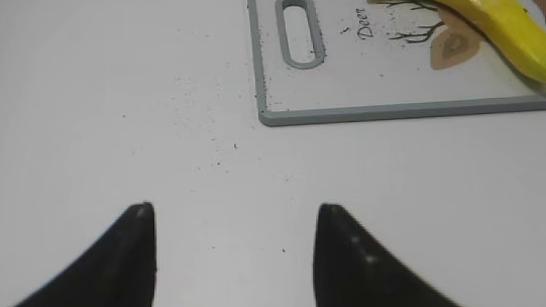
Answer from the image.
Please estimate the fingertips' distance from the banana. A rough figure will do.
425mm
